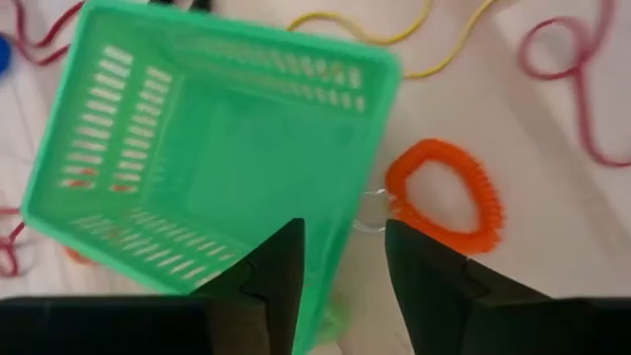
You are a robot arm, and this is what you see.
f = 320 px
Query: Tell me how far into the scene the surface at (577, 220) sits, measured from the camera.
Result: 137 millimeters
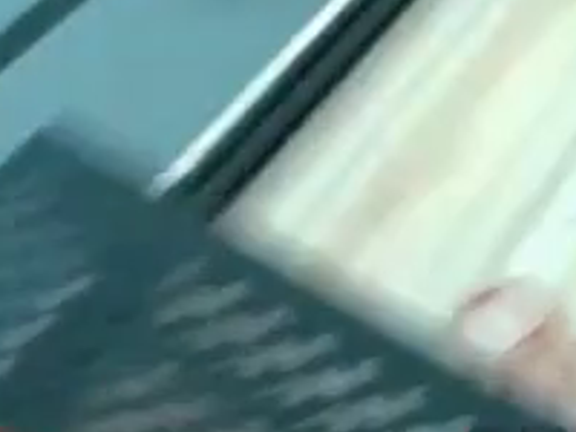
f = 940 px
Query: Tell me how far into the scene the surface at (309, 33) sits, measured from the camera.
Result: 523 millimeters
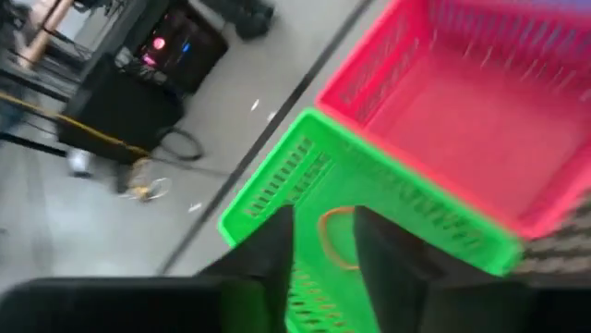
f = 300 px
Query: Tell me how far into the scene the surface at (170, 104) sits, measured from the camera.
Result: 2121 millimeters
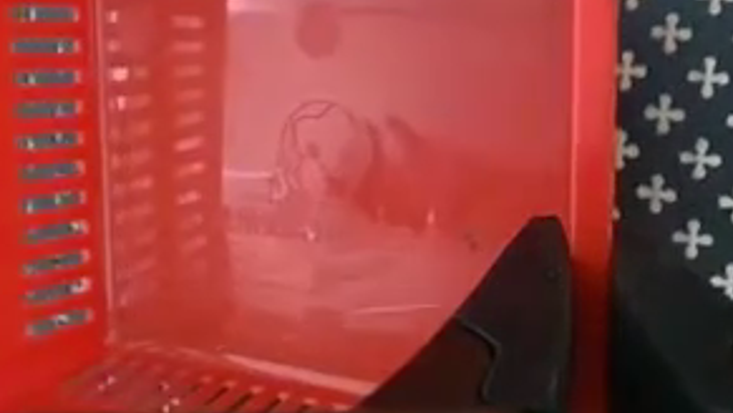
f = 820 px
Query: Tell me how far into the scene the surface at (724, 114) sits, measured from the camera.
Result: 148 millimeters
